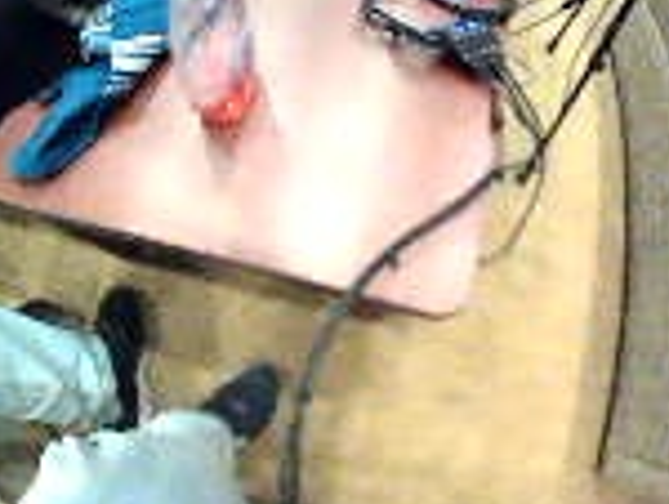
distance from camera to pixel <653, 131>? Answer in cm. A rough figure will do. Return JSON.
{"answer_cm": 70}
If I'm looking through this camera, how far away is pixel <198, 225>? Answer in cm. A rough figure will do. Return JSON.
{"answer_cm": 31}
how about pixel <666, 140>, is it farther than 30 centimetres from the camera
Return JSON.
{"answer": true}
At what distance from the camera does pixel <189, 149> appear? Answer in cm. A rough figure will do. Return JSON.
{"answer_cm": 33}
How far into the scene is pixel <573, 470>, counting from the camera? Answer in cm. A rough figure will do. Return JSON.
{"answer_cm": 61}
